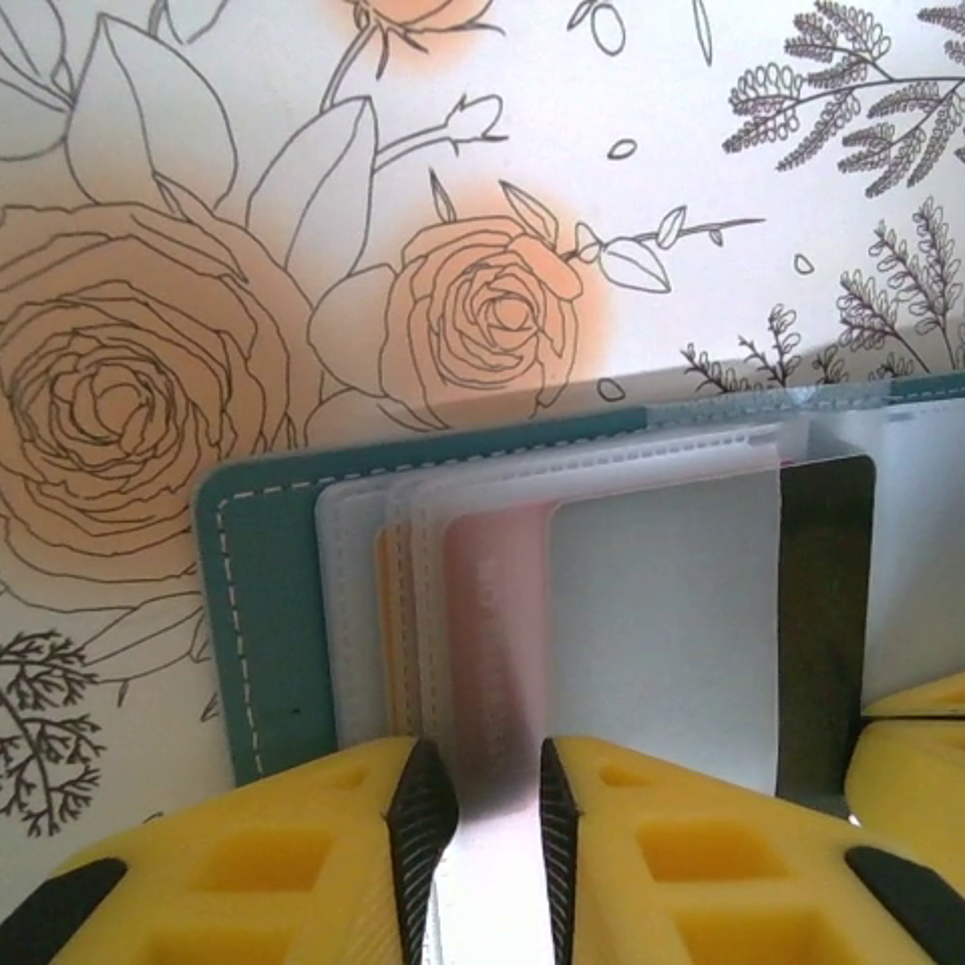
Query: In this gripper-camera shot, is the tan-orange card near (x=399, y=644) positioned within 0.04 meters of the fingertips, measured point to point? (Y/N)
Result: Y
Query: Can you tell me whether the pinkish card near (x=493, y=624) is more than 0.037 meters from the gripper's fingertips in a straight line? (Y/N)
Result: N
